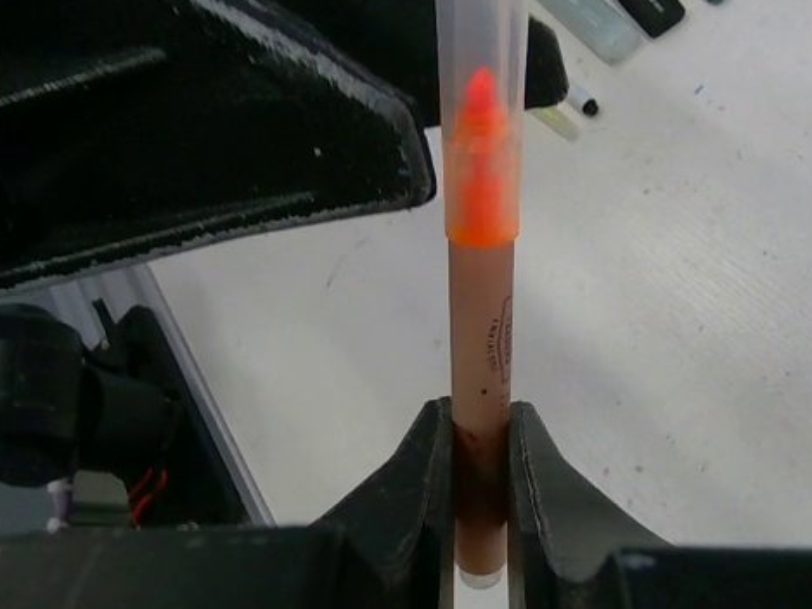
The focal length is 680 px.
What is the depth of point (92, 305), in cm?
53.0
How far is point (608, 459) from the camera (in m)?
0.330
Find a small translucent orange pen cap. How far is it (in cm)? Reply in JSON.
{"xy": [482, 14], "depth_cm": 9.0}
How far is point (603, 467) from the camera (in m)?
0.330
